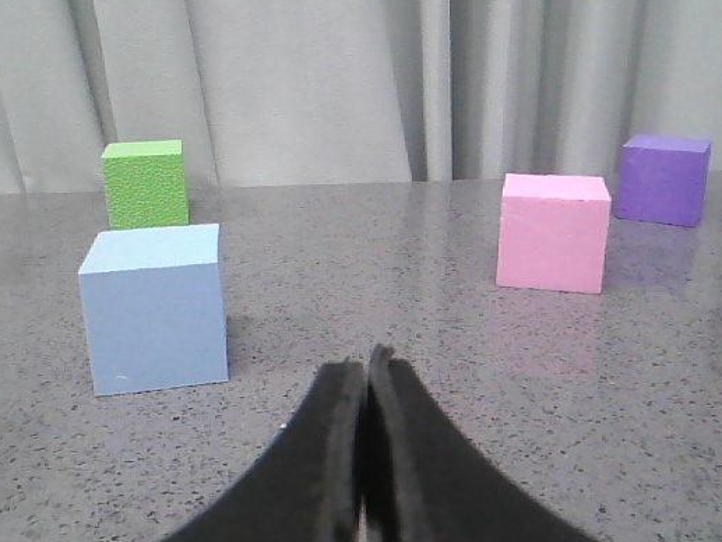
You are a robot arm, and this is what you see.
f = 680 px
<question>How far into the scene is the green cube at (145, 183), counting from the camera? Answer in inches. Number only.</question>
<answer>21.5</answer>
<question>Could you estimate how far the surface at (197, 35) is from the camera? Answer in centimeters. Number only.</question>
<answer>65.1</answer>
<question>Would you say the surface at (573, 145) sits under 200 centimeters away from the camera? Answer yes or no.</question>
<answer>yes</answer>
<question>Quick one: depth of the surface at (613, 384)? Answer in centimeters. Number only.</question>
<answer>32.0</answer>
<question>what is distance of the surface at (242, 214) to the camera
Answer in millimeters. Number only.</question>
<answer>596</answer>
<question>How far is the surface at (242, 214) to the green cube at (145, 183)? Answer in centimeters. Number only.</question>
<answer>8.7</answer>
